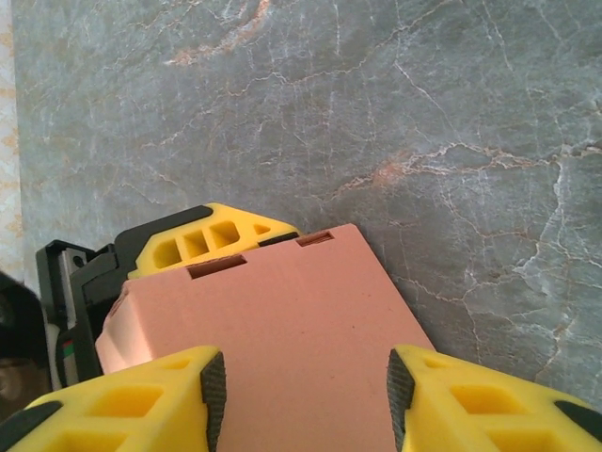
For this image, determine the depth of the spot at 26,123.
a: 462 mm b: 272 mm c: 94 mm d: 160 mm
Answer:
a
Give me the depth of the spot at 412,332.
a: 48 mm b: 137 mm c: 68 mm d: 97 mm
Answer:
b
Are the camera and the spot at 53,29 separated by more than 530 mm?
a: Yes b: No
Answer:
b
Find the distance between the spot at 181,282 and the camera.
a: 116 mm b: 67 mm c: 200 mm
Answer:
a
From this vantage point, how far off is the spot at 279,395?
a: 53 mm b: 75 mm c: 105 mm
Answer:
c
